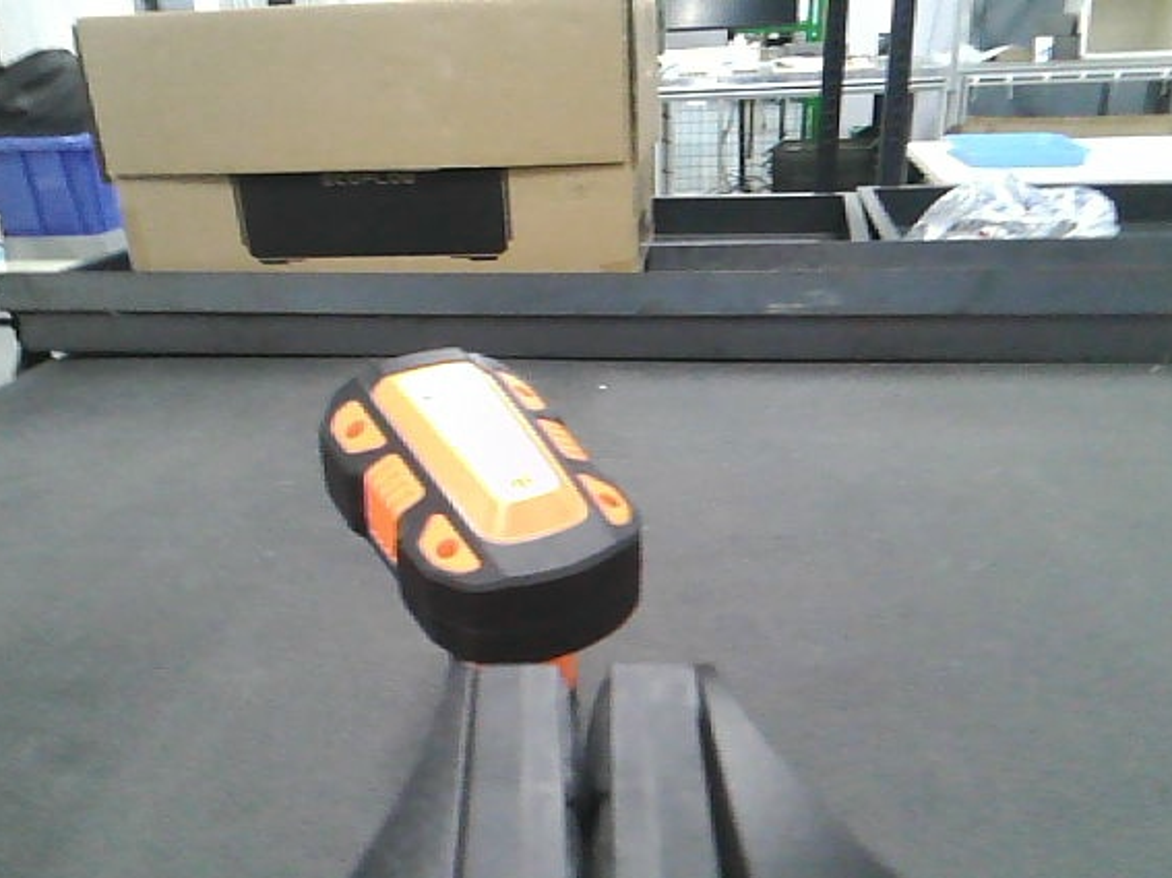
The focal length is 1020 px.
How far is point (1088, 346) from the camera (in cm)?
84.5
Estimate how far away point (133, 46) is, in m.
0.882
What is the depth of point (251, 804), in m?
0.414
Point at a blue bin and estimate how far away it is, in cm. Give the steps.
Location: (42, 184)
Edges: (21, 137), (21, 234)
Size in pixels = 234 − 137 = 97 px
True size ≈ 16.0 cm
Depth = focal length × true size / size in pixels = 1020 × 16.0 / 97 = 168.2 cm
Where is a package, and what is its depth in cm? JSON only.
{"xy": [282, 139], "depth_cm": 90.3}
